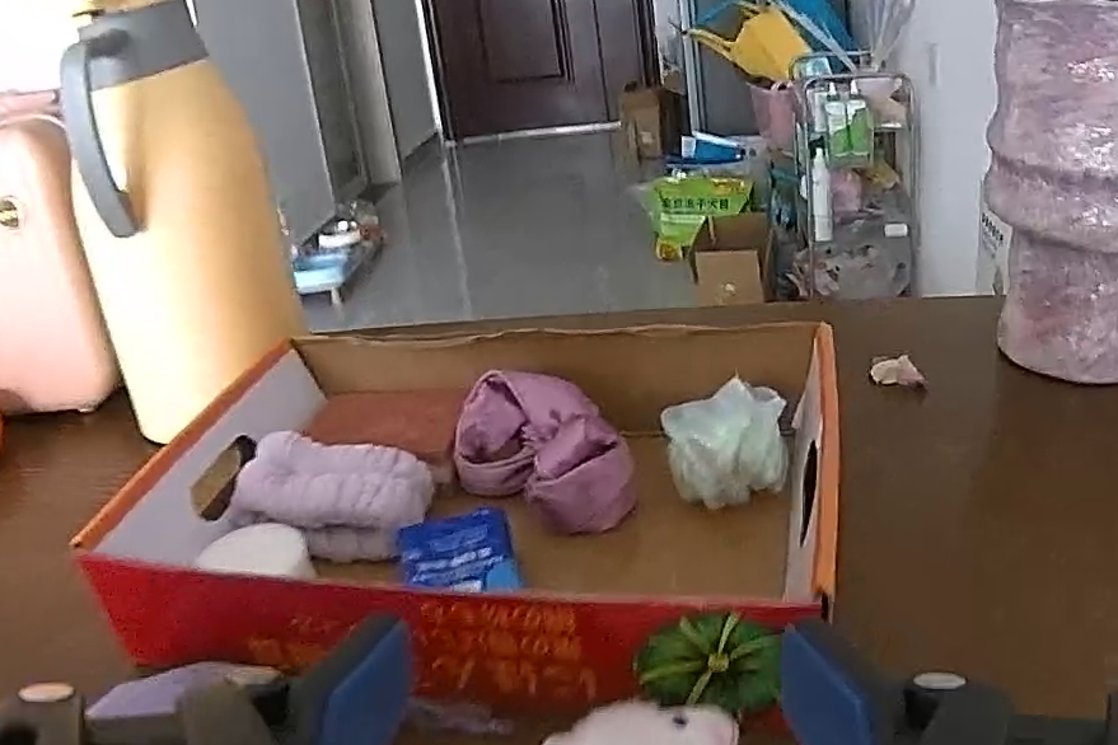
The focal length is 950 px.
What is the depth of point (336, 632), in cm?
36.2
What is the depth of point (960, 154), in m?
1.630
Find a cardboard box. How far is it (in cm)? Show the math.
Location: (734, 248)
Endpoints: (688, 258), (770, 258)
Span in the image = 770 - 688 = 82 px
Real span ≈ 19.3 cm
Distance = focal length * real span / span in the image = 950 * 19.3 / 82 = 223.6 cm
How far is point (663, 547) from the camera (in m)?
0.458
